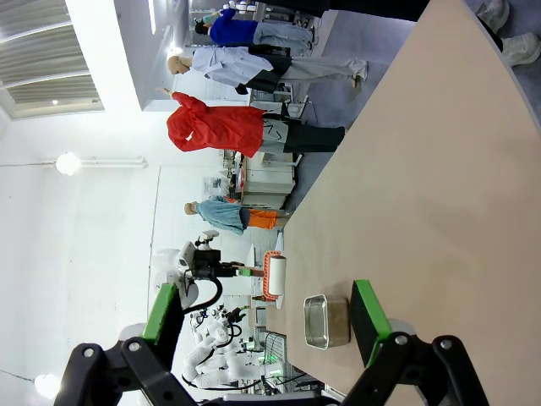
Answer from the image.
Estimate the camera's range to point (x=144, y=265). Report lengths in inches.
175.1 in
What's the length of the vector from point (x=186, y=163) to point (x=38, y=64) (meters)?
3.016 m
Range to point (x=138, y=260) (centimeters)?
443.8 cm
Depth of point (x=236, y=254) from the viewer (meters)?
5.094 m
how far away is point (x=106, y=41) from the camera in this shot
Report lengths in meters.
2.599 m
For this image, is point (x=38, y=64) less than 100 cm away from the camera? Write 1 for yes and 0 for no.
0
